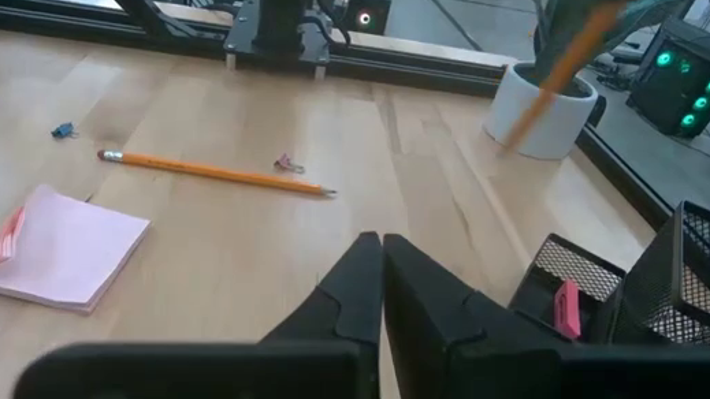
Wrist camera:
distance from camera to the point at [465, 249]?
Roughly 34.5 cm.
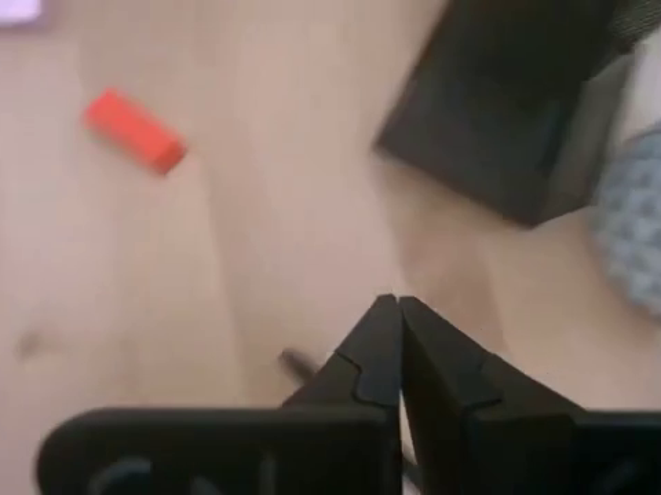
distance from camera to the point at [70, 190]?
Roughly 22.1 cm.
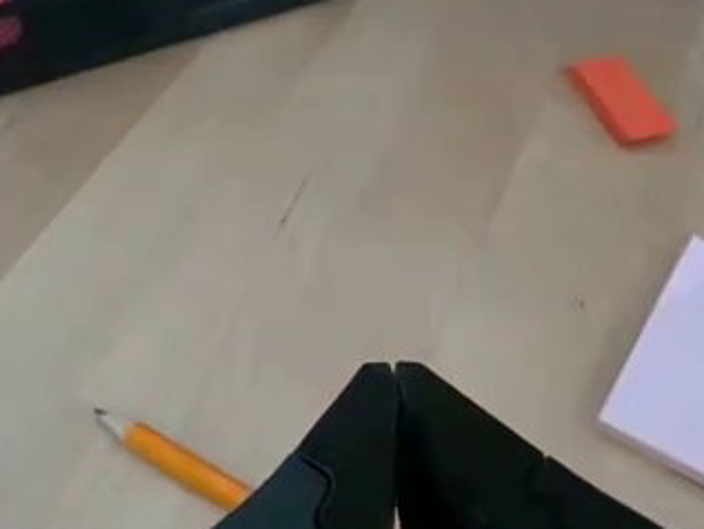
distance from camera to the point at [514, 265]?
Roughly 23.8 cm.
